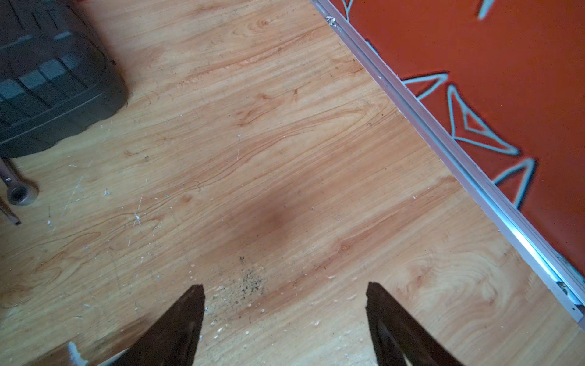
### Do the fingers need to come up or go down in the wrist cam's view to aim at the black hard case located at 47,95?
up

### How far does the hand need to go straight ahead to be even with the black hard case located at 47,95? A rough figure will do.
around 5 inches

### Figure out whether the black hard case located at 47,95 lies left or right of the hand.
left

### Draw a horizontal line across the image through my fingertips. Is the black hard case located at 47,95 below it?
no

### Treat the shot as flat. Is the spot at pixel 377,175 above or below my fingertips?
above

